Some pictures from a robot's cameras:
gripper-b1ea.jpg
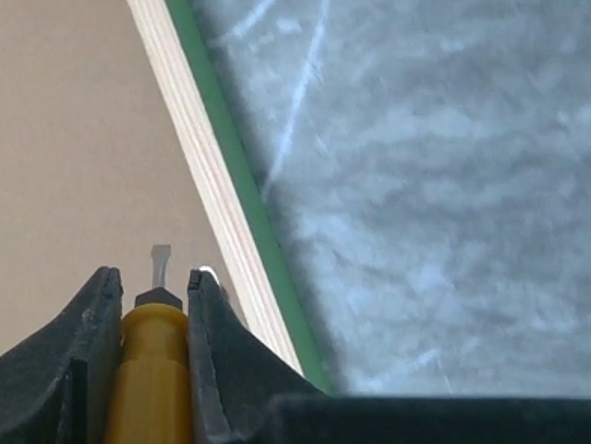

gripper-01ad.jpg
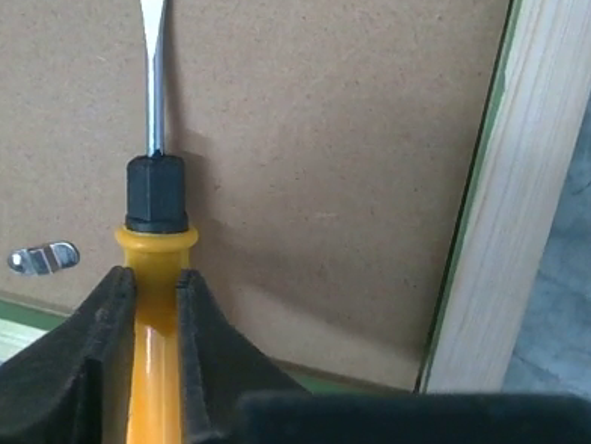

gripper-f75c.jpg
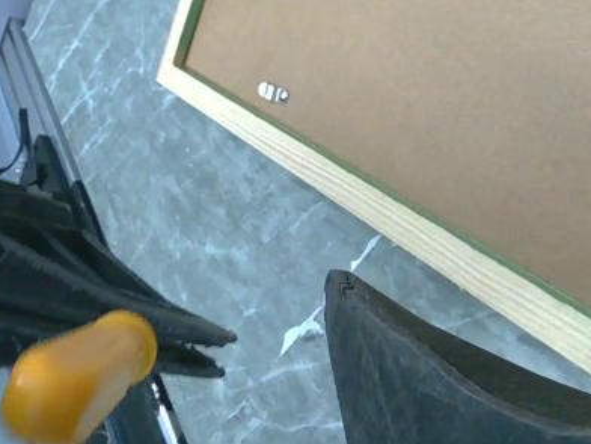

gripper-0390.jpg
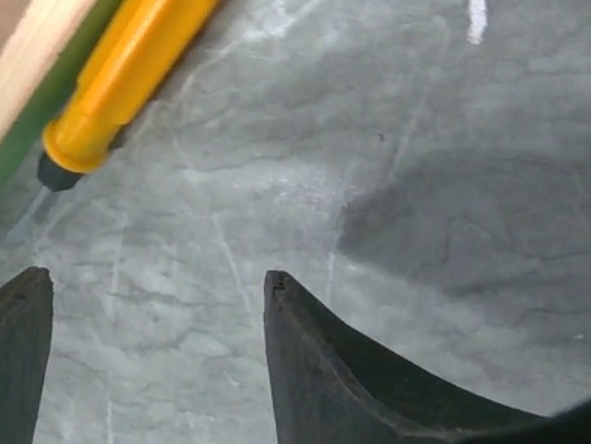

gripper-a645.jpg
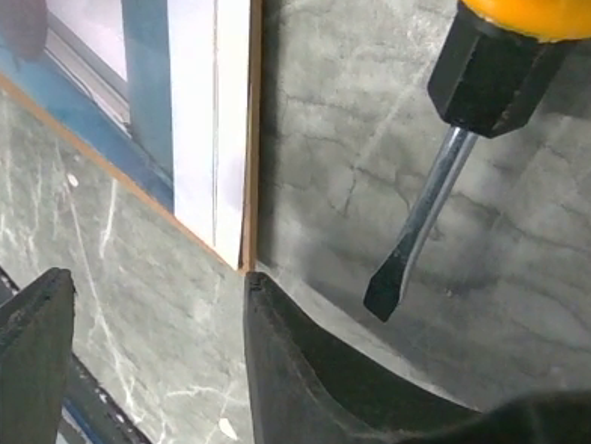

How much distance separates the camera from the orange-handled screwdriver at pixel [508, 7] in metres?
Maybe 0.075 meters.
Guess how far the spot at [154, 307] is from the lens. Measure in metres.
It's roughly 0.232 meters from the lens.
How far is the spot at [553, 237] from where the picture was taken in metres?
Roughly 0.104 meters from the viewpoint.
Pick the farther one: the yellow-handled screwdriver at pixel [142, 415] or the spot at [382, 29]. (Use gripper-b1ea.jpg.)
The spot at [382, 29].
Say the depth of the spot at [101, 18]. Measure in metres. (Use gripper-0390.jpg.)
It's about 0.153 meters away.
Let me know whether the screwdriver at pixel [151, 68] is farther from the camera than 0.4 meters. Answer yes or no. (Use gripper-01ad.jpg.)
no
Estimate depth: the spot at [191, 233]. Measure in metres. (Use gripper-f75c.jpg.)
Its depth is about 0.412 meters.
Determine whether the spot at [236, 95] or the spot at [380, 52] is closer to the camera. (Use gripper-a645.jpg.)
That's the spot at [380, 52].
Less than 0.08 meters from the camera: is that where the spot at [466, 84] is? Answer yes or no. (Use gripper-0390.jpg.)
no
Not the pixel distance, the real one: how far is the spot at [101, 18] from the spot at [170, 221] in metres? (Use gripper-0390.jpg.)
It's about 0.062 meters.
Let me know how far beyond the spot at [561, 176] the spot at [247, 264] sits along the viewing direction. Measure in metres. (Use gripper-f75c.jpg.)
The gap is 0.132 meters.
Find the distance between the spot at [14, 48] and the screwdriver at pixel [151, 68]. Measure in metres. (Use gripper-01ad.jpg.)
Somewhere around 0.037 meters.
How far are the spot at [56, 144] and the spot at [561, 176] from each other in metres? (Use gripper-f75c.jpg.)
Looks like 0.454 meters.
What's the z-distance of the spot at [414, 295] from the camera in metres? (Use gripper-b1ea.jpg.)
It's 0.258 meters away.
